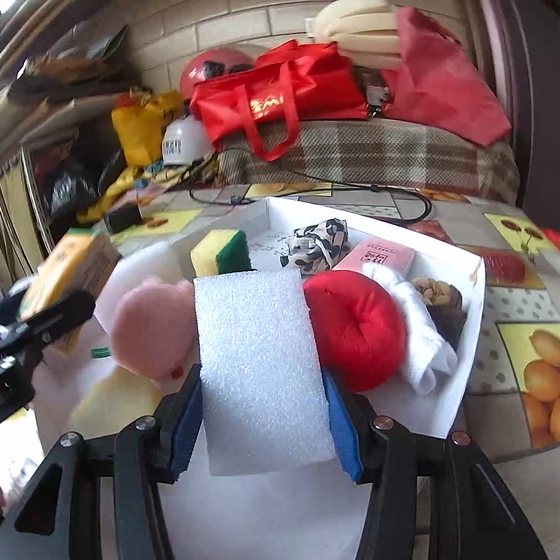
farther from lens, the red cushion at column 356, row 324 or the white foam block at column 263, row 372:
the red cushion
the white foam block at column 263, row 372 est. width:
5.1 cm
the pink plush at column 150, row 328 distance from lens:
14.4 cm
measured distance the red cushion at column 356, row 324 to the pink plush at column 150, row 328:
11.3 cm
